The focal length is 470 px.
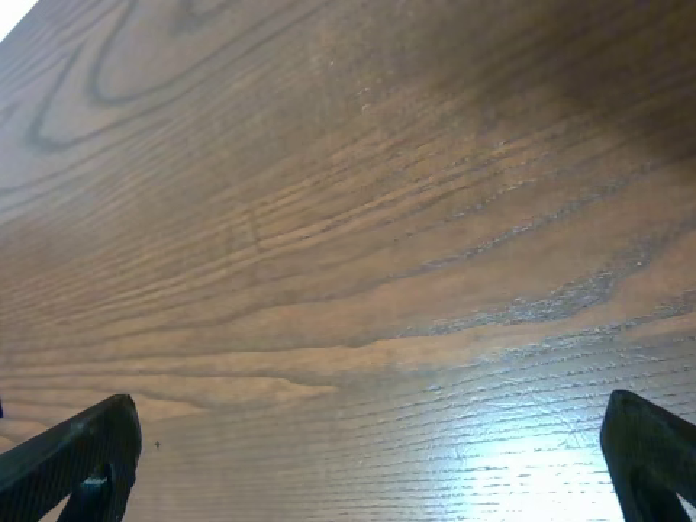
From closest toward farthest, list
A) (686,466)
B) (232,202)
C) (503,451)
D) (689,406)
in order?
1. (686,466)
2. (689,406)
3. (503,451)
4. (232,202)

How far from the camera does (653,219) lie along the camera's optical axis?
169 mm

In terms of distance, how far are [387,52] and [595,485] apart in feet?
0.688

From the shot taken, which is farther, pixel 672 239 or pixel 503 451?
pixel 503 451

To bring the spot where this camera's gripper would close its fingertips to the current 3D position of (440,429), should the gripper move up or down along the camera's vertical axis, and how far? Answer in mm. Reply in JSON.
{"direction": "down", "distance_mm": 44}

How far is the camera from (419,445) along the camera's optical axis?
0.735 feet

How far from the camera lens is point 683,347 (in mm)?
165

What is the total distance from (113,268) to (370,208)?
0.719 ft

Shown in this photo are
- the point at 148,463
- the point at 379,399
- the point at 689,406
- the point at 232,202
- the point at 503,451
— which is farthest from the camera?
the point at 148,463

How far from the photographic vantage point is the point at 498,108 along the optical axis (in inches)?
7.78

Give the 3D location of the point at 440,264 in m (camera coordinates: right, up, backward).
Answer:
(0.042, -0.002, -0.215)

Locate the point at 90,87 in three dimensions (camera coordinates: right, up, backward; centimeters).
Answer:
(-19.2, 13.0, -35.6)

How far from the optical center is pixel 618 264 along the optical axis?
0.576 ft

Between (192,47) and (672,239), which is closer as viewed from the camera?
(672,239)

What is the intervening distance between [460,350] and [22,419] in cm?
42.1

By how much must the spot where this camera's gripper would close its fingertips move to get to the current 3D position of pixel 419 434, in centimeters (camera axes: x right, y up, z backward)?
(3.1, -4.8, -12.9)

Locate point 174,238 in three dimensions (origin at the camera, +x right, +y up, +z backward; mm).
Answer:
(-113, 15, -313)

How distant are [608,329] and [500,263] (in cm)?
4.9

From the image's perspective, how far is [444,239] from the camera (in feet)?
0.700

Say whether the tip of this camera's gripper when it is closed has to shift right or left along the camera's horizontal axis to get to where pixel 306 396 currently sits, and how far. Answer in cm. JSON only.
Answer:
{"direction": "left", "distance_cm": 2.6}

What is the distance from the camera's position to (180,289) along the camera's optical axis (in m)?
0.312

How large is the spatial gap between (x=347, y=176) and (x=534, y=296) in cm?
10.8

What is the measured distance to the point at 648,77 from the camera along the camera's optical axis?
167mm

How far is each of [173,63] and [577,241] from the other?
0.874ft

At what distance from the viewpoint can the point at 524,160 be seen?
0.193 m

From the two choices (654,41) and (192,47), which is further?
(192,47)

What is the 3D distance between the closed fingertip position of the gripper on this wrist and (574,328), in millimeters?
126
